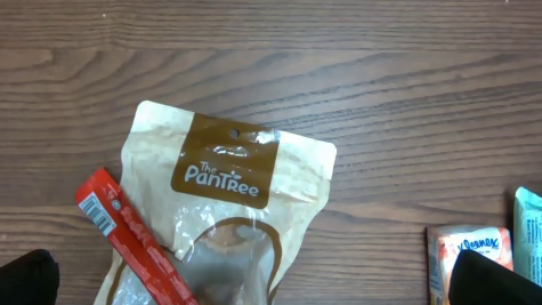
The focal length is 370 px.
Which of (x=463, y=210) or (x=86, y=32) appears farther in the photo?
(x=463, y=210)

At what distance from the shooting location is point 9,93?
0.893ft

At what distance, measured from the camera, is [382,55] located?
0.976ft

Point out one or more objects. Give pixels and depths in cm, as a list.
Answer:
- tan PanTree pouch (223,173): 26.5 cm
- red stick packet (138,248): 25.5 cm

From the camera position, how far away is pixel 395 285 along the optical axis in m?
0.293

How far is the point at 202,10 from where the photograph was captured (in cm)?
28.7

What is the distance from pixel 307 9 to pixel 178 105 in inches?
5.02

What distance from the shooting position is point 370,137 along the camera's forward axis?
29.5cm

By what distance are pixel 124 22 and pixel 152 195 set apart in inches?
5.45

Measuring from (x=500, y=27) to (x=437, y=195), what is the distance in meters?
0.146

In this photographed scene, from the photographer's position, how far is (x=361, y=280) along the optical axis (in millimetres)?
291

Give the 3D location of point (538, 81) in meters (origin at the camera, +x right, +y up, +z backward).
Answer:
(0.214, 0.057, -0.307)

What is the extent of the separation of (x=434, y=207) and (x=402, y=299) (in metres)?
0.075

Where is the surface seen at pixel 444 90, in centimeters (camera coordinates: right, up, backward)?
(13.7, 4.9, -30.1)

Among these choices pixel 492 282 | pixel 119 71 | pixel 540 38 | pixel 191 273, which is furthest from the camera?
pixel 540 38

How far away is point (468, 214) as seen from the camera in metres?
0.300

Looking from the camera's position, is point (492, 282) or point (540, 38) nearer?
point (492, 282)

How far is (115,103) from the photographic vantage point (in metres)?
0.279
